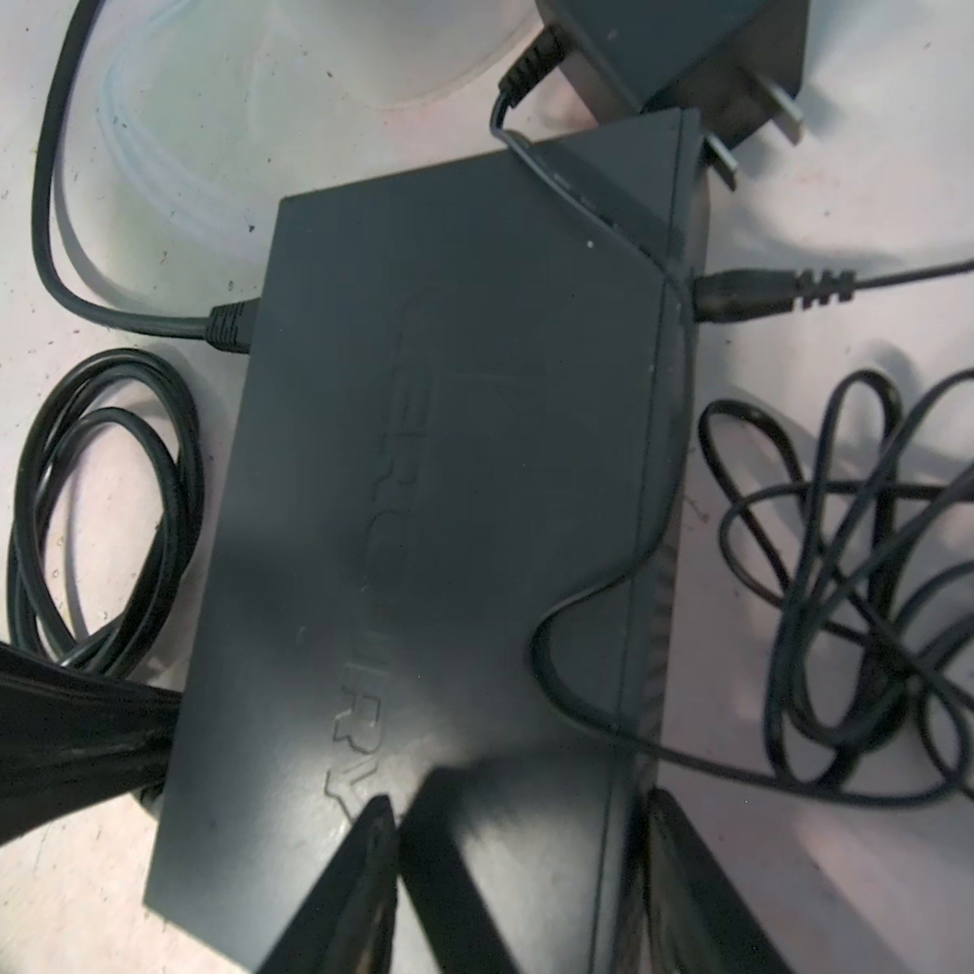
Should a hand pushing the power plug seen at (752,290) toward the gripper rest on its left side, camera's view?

no

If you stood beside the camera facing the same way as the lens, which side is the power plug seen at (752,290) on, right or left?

right

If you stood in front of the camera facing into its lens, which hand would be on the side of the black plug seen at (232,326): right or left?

right

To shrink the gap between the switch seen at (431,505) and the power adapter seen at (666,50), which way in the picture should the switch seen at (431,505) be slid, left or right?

right

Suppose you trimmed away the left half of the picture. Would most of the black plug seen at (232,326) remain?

no

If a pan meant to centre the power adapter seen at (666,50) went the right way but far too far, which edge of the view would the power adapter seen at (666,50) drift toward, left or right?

left

